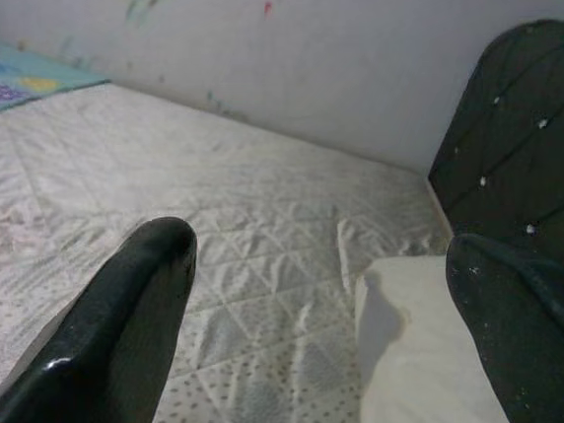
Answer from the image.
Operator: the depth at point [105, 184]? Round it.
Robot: 87 cm
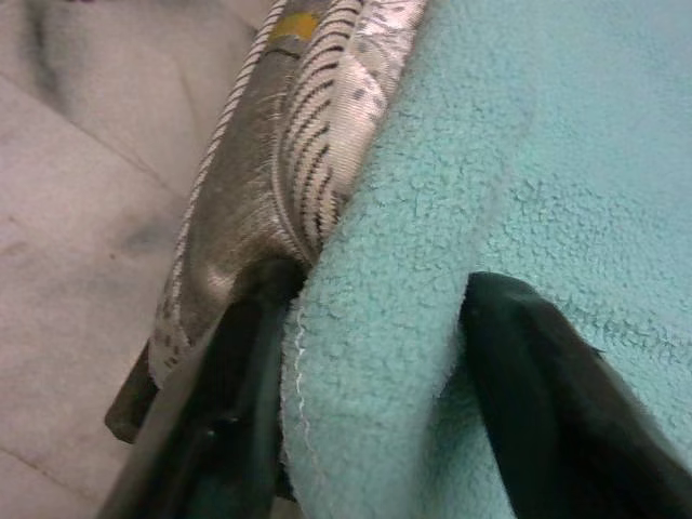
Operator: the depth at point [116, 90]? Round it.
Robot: 56 cm
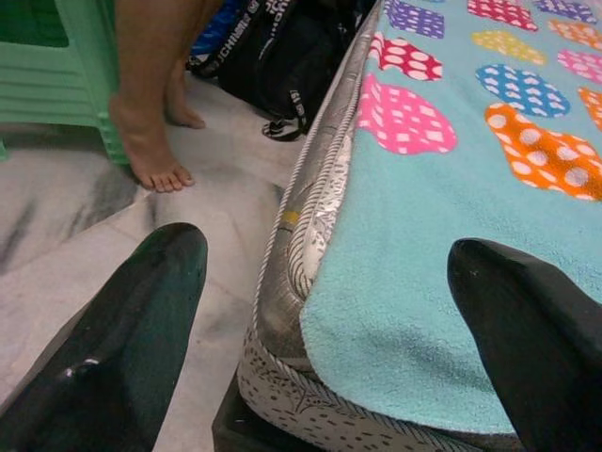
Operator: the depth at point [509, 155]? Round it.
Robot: 39 cm
